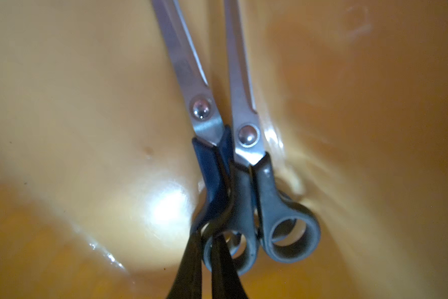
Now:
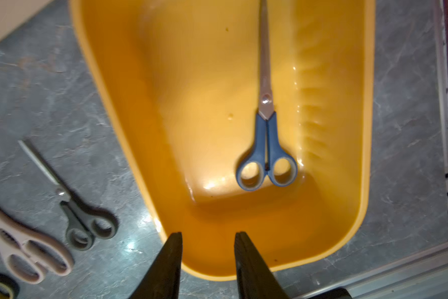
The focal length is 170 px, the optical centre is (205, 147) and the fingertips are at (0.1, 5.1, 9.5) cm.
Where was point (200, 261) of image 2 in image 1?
out of view
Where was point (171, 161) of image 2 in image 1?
[69, 248]
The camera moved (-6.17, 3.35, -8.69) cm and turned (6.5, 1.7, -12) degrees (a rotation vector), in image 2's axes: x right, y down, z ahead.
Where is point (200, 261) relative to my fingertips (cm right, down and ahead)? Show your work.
In image 1: out of view, so can't triangulate
Depth by eye ≈ 15.6 cm
Right of the camera ≈ -0.5 cm
Down from the camera ≈ 9.8 cm
From the fingertips = (right, down, depth) - fingertips = (-0.5, 9.8, 15.6) - (0.1, 5.1, 9.5) = (-0.6, 4.7, 6.1) cm
If I closed now, would that point be between the fingertips? no
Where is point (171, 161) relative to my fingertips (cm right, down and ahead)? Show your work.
In image 1: (69, 248)
Lens distortion: small
Without the rotation = (69, 248) rotated by (-6.5, -1.7, 12) degrees = (28, 244)
Disparity in x = 28 - 171 = -143 px
Pixels from centre = 28 - 205 = -177 px
Depth = (focal length * move right - pixels from centre * move ahead) / disparity = (170 * (-6.17) - (-177) * (-8.69)) / (-143) = (-1048.9 - 1538.13) / (-143) = -2587.03 / (-143) = 18.1 cm
Right of the camera = (x - centre x) * depth / focal length = (171 - 205) * 18.1 / 170 = -3.6 cm
Down from the camera = (y - centre y) * depth / focal length = (161 - 147) * 18.1 / 170 = 1.5 cm
From the fingertips = (right, down, depth) - fingertips = (-3.6, 1.5, 18.1) - (0.1, 5.1, 9.5) = (-3.7, -3.6, 8.6) cm
If I closed now, would that point be between the fingertips? no
